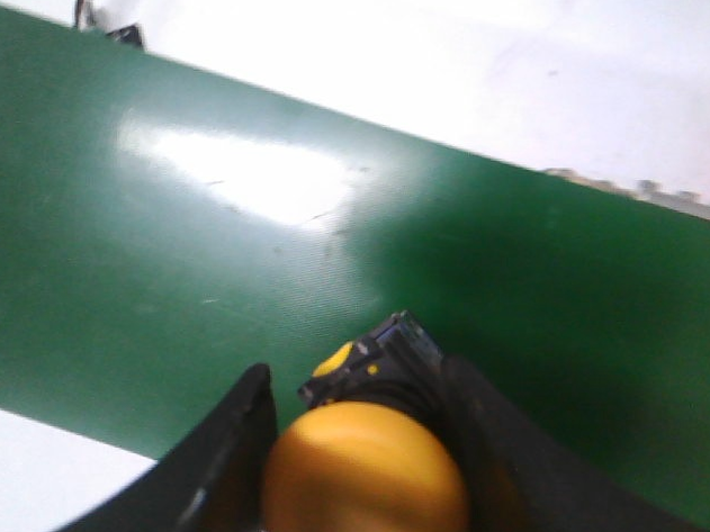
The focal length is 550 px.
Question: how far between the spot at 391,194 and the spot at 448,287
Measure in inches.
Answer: about 1.6 inches

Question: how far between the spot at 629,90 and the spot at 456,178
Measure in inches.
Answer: about 5.0 inches

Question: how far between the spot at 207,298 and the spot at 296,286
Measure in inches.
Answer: about 1.4 inches

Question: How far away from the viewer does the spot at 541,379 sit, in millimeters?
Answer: about 208 millimeters

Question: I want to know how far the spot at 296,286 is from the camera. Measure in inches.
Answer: about 8.3 inches

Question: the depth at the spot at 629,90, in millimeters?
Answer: about 268 millimeters

